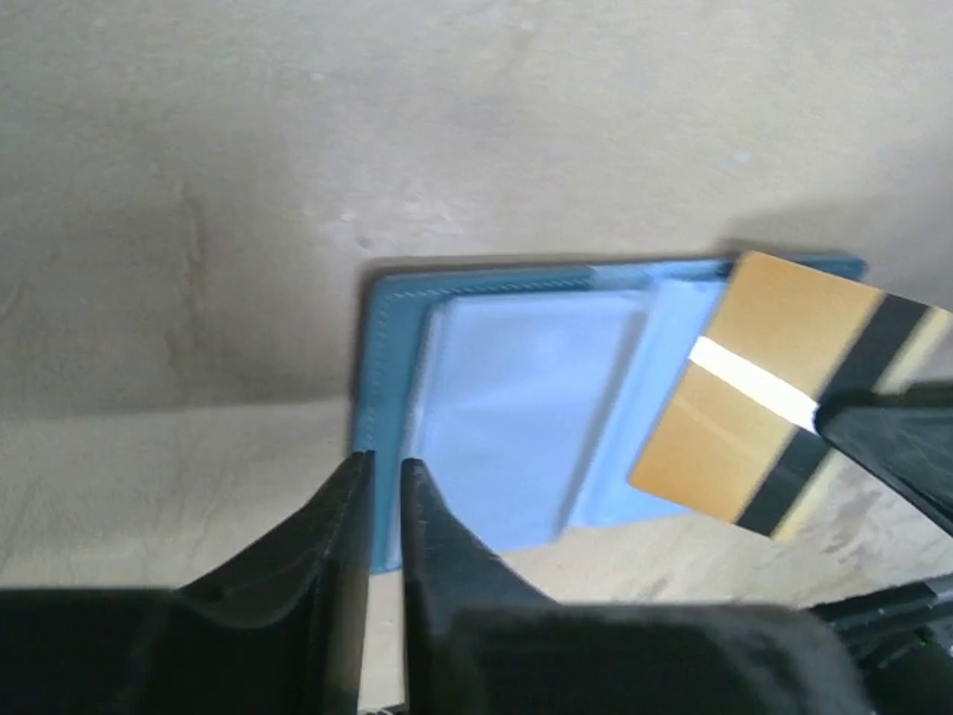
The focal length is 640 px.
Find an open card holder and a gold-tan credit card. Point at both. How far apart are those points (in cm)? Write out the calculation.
Open card holder: pixel (510, 404), depth ≈ 17.2 cm
Gold-tan credit card: pixel (779, 393), depth ≈ 18.4 cm
Gap across the image ≈ 8.0 cm
Depth gap = 18.4 - 17.2 = 1.2 cm
Distance = √(gap across the image² + depth gap²) = √(8.0² + 1.2²) = 8.1 cm
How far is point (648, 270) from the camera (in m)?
0.170
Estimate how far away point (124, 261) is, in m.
0.125
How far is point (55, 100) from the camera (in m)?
0.106
